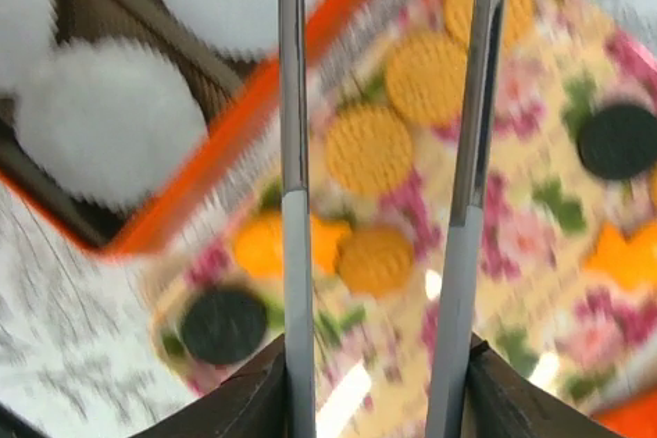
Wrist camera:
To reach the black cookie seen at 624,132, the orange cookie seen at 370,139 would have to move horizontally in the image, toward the right.
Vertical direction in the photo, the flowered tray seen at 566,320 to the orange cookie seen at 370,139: up.
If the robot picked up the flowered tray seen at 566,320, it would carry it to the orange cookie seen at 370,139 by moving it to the left in the frame.
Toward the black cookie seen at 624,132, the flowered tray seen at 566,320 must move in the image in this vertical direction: up.
